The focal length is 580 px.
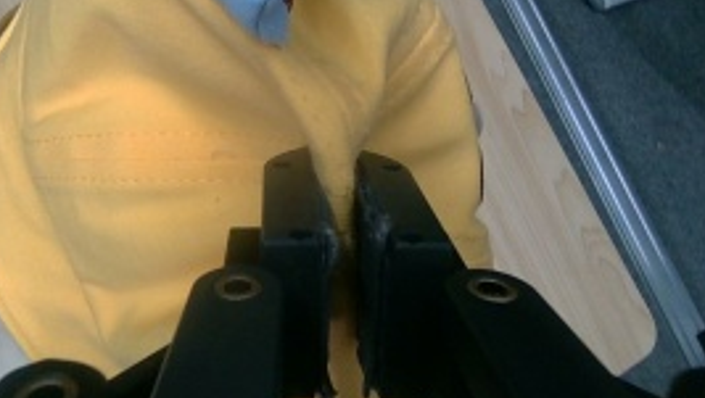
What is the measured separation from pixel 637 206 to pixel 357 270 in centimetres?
140.6

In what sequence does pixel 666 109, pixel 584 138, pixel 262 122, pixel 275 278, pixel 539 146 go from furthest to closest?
pixel 666 109
pixel 584 138
pixel 539 146
pixel 262 122
pixel 275 278

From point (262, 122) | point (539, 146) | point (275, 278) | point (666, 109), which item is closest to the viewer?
point (275, 278)

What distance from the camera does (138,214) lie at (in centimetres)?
12.5

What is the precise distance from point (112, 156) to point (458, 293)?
8.5 cm

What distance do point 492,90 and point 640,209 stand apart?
38.52 inches

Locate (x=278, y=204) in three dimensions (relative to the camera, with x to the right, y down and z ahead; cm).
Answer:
(-1.2, 0.1, 8.8)

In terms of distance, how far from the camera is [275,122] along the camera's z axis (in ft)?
0.383

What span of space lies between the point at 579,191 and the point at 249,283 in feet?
1.676

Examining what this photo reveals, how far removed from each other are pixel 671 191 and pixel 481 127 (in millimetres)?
1072

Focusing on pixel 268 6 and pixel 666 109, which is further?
pixel 666 109

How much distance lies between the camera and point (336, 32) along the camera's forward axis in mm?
114

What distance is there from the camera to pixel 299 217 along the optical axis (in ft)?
0.276

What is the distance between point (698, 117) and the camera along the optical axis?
4.838ft

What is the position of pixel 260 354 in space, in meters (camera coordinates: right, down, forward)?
(-0.010, 0.017, 0.061)

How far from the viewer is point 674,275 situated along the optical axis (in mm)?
1355

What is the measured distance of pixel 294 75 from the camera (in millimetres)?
102

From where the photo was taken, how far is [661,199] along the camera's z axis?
54.56 inches

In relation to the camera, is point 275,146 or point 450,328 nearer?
point 450,328

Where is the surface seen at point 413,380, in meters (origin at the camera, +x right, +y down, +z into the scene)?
(0.008, 0.026, 0.085)

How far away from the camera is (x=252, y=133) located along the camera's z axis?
12.1 centimetres

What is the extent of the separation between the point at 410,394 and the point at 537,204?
459mm
